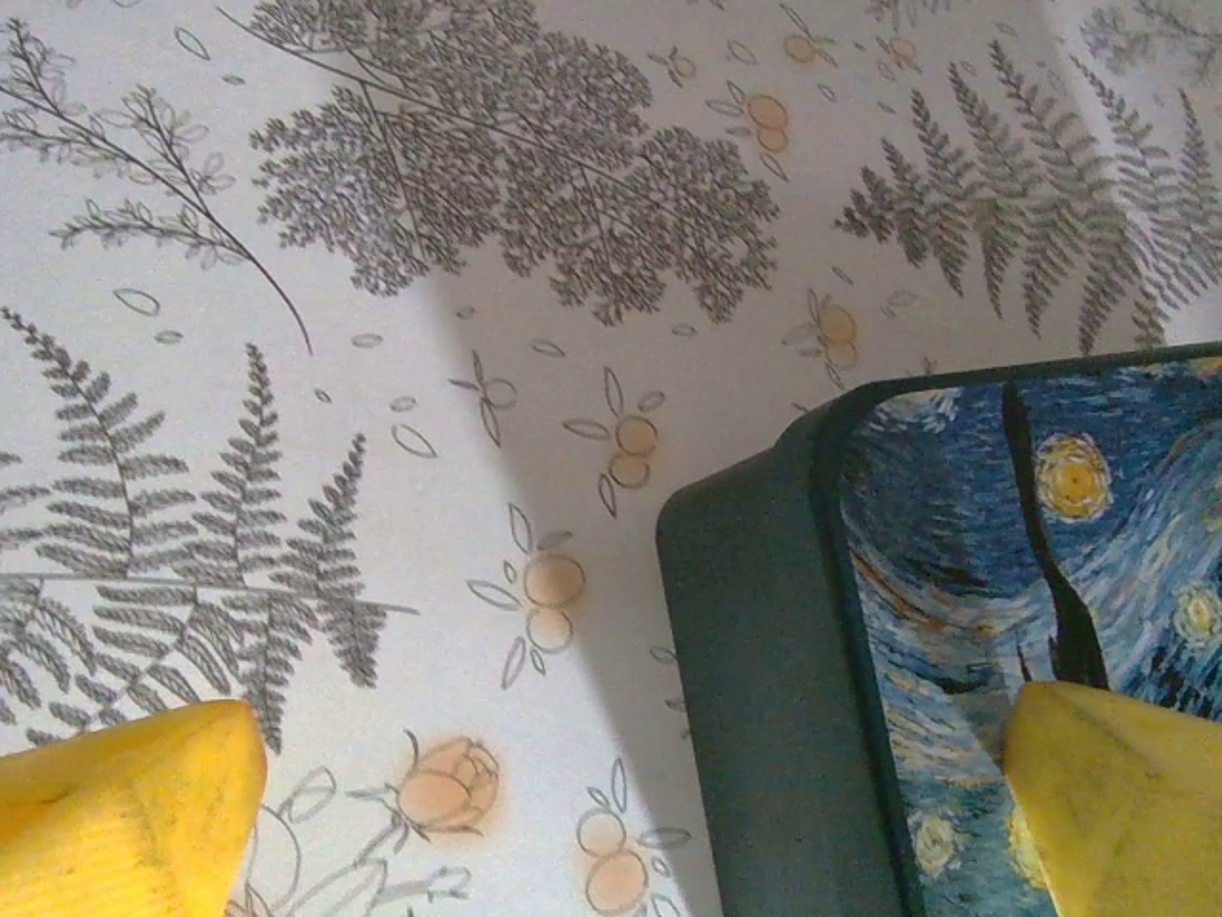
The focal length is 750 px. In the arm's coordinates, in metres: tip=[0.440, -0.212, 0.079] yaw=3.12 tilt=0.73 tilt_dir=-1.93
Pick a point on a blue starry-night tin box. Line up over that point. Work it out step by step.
Blue starry-night tin box: at (919, 554)
Spot straight below the gripper: (543, 696)
Gap right in the picture ≈ 0.036 m
Gap up in the picture ≈ 0.022 m
Picture right, in the arm's axes = (cos(yaw), sin(yaw)) = (cos(3.12), sin(3.12)) = (-1.000, 0.022)
Picture up, in the arm's axes = (-sin(yaw), cos(yaw)) = (-0.022, -1.000)
Move = gap right × picture right + gap up × picture up = 0.036 × (-1.000, 0.022) + 0.022 × (-0.022, -1.000) = (-0.036, -0.021) m
New position = tip + move = (0.440, -0.212) + (-0.036, -0.021) = (0.404, -0.233) m
Length of the move = √((-0.036)² + (-0.021)²) = 0.042 m
Lined up already (within 0.02 m)? 0.042 ≥ 0.02, so no
